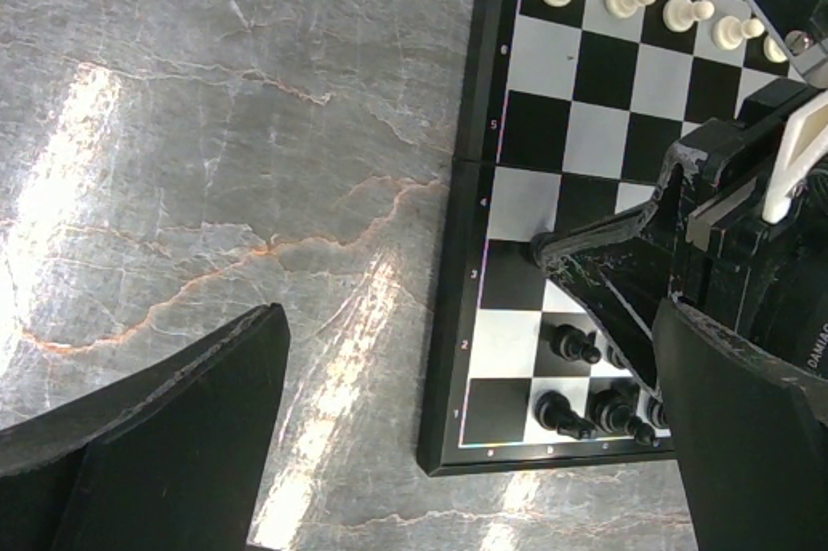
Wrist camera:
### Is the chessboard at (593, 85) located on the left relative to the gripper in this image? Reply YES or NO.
NO

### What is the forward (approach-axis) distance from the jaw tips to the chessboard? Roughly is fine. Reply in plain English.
7 in or so.

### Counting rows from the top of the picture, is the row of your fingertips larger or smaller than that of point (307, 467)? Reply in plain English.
The row number is smaller for the fingertips.

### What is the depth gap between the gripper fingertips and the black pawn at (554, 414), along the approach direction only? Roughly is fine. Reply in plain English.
The black pawn at (554, 414): 2 in.

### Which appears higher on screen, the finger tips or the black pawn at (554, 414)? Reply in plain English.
The finger tips are higher in the picture.

